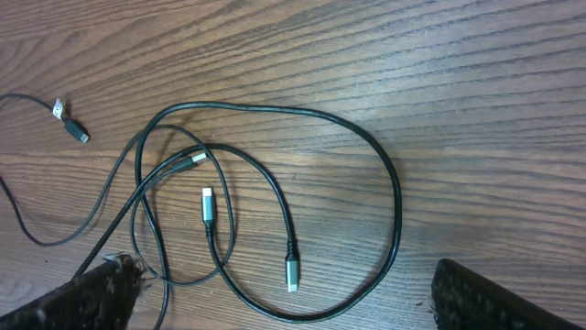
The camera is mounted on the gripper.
Query: Tell me how far the end effector's fingertips are from the small white tag. Tell me briefly.
Result: Estimated at 12.7 inches.
